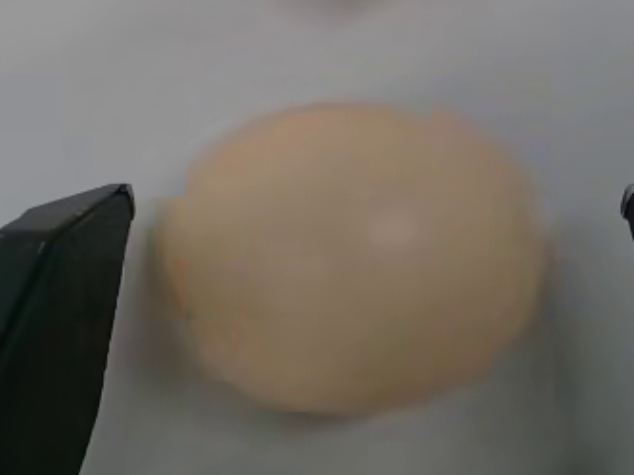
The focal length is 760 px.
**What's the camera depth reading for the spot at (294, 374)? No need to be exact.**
Approximately 10 centimetres.

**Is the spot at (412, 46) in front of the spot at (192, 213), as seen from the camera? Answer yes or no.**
No.

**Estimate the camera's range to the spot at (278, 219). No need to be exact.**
Approximately 10 centimetres.

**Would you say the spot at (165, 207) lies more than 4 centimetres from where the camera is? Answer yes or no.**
Yes.

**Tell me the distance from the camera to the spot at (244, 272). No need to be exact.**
Approximately 10 centimetres.

